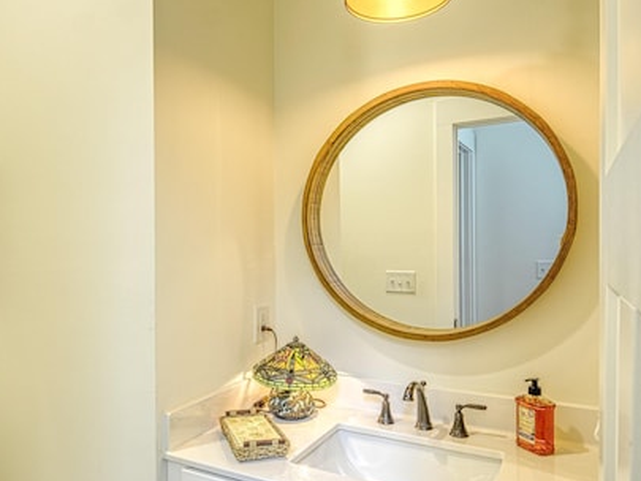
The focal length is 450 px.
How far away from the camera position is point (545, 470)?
1053mm

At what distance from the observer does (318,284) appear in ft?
5.06

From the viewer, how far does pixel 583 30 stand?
1.22 metres

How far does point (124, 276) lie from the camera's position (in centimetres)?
115

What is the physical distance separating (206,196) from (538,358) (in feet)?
3.38

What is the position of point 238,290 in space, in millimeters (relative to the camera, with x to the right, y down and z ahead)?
(-263, 159, 1426)

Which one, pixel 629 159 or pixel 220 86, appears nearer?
pixel 629 159

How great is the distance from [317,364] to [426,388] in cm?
34

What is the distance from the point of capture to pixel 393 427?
1.31 meters

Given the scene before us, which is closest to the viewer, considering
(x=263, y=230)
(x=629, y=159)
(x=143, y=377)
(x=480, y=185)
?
(x=629, y=159)

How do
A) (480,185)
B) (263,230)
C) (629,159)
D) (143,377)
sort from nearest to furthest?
(629,159) < (143,377) < (480,185) < (263,230)

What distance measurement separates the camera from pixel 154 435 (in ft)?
3.62

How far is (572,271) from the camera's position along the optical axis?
1.22 meters

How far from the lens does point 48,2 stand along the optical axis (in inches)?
52.1

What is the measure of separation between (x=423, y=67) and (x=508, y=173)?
1.39 ft

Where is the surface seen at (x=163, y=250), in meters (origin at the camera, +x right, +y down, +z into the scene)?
(-0.40, 0.03, 1.14)

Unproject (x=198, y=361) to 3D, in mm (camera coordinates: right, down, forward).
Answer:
(-341, 338, 1242)

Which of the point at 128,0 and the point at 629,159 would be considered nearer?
the point at 629,159

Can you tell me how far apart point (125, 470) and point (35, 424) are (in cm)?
38

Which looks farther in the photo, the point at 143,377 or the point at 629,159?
the point at 143,377

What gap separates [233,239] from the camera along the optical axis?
4.63 ft

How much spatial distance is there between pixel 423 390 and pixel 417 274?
34cm

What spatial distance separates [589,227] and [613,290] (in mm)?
784
